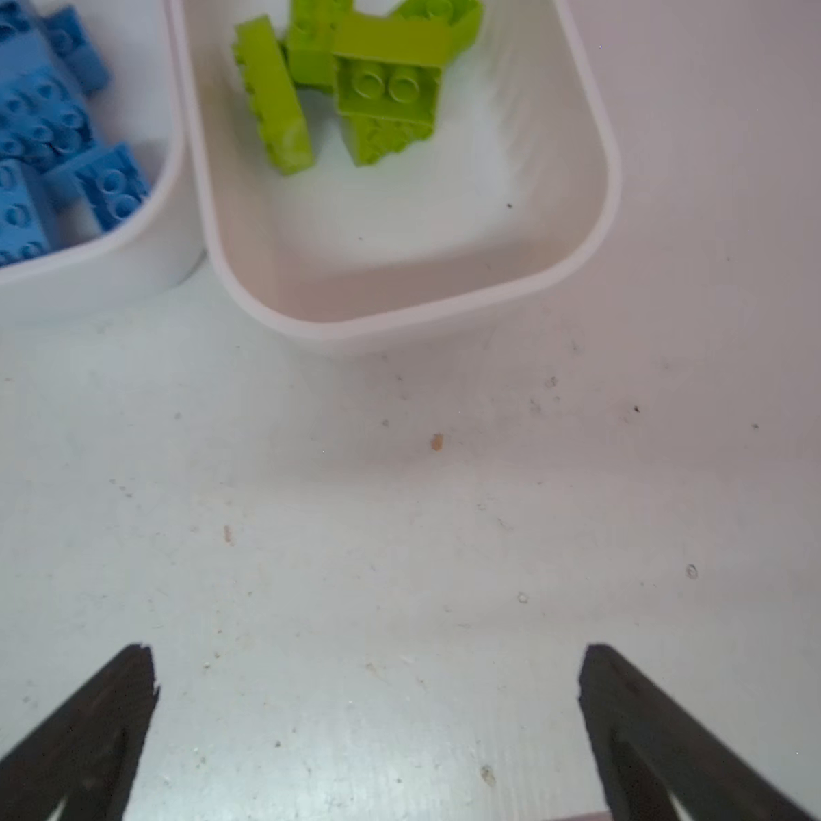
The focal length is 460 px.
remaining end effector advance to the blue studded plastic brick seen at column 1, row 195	0.175 m
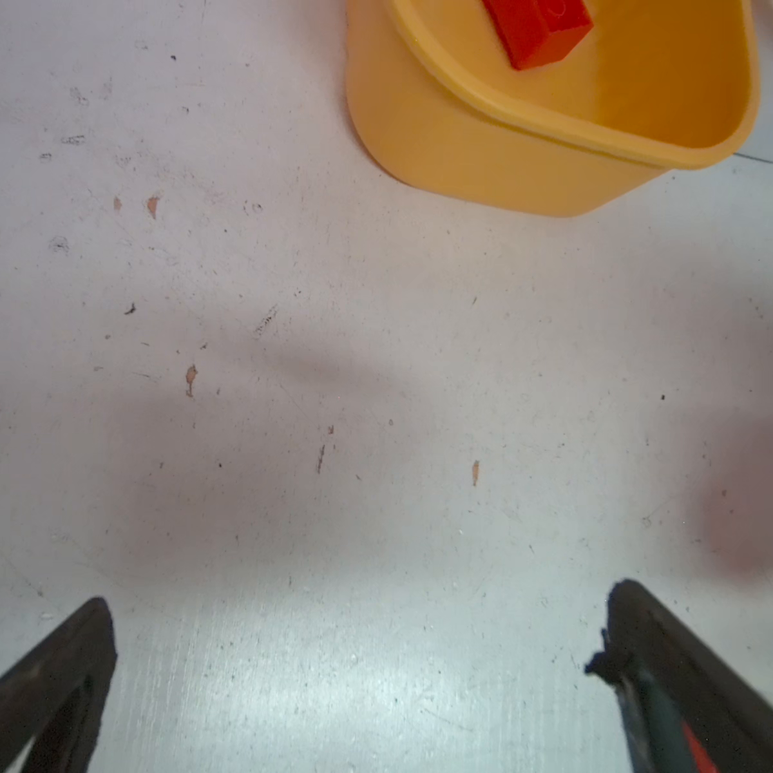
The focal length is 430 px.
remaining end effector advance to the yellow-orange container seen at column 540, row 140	0.104 m
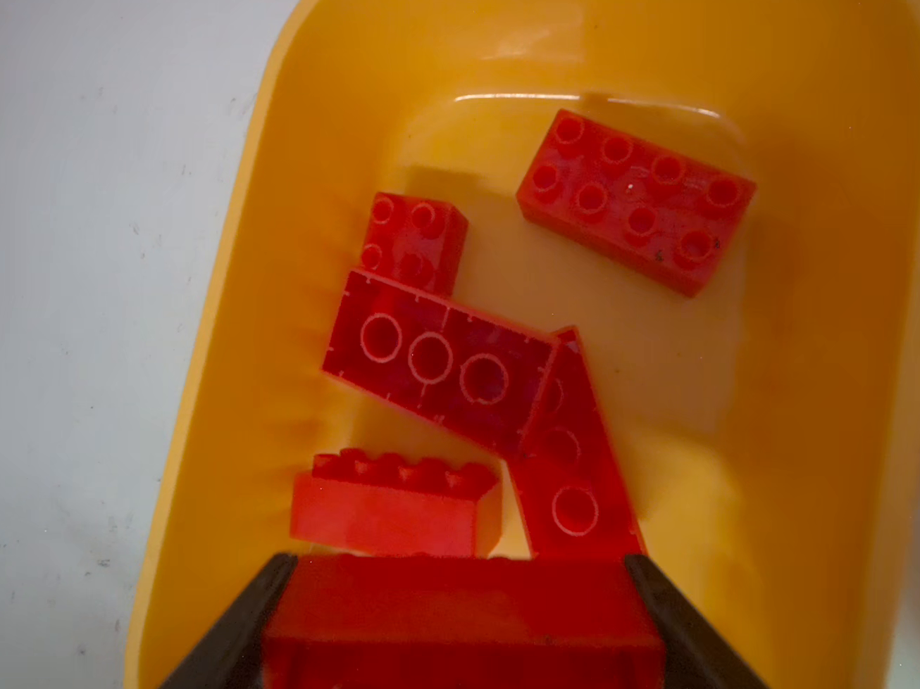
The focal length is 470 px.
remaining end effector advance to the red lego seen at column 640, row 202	0.079 m
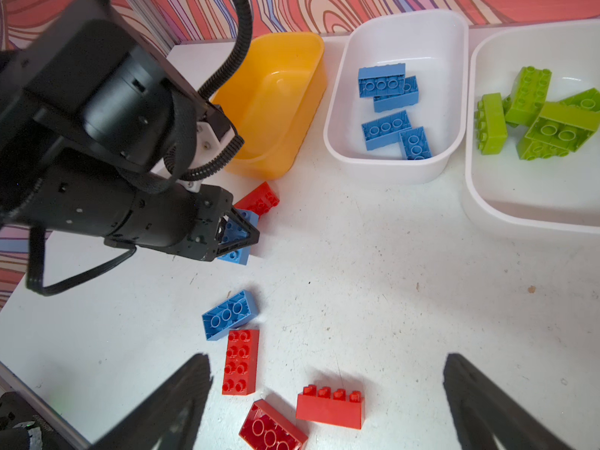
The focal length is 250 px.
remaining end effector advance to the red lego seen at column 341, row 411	0.075 m
